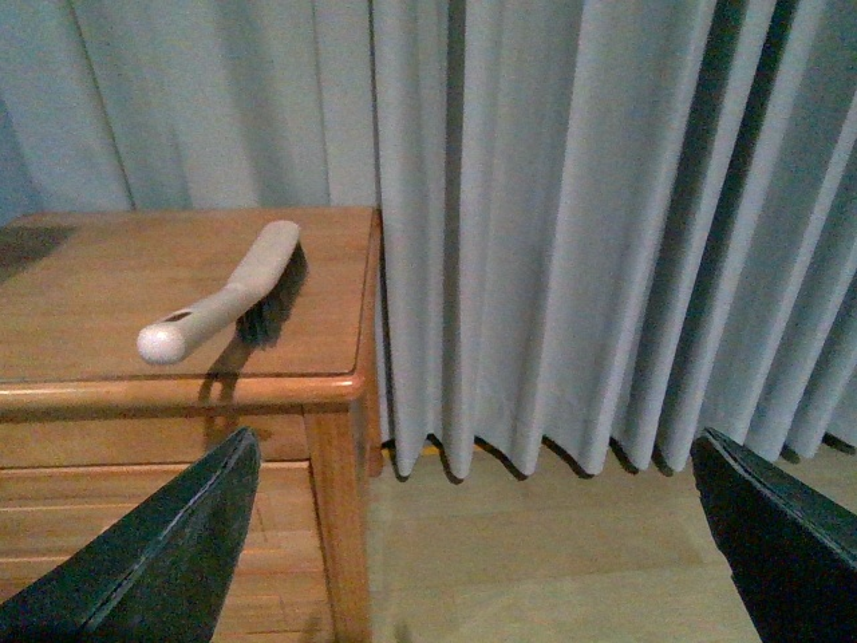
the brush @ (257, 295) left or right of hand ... Left.
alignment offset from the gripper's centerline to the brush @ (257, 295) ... 0.14m to the left, then 0.12m down.
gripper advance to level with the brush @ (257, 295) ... 0.30m.
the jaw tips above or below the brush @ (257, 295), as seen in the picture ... Below.
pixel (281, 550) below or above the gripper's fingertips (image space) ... Below.
